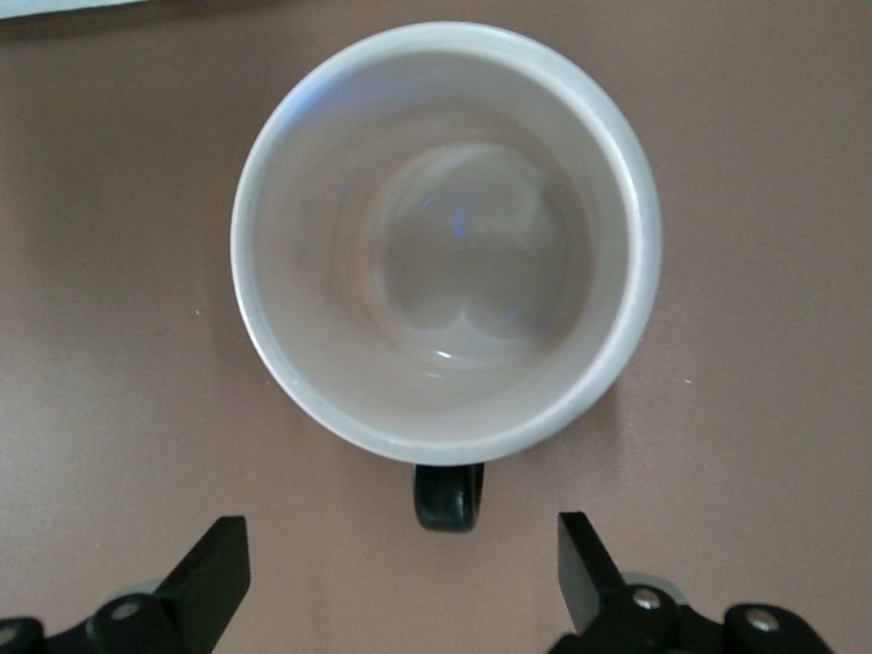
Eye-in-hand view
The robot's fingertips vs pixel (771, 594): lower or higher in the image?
In the image, the robot's fingertips appear higher than pixel (771, 594).

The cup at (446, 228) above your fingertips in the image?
Yes.

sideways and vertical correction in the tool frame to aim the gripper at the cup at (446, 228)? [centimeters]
You'd move 1.4 cm to the right and 9.3 cm up.

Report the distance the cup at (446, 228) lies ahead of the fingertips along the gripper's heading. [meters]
It's 0.047 m.

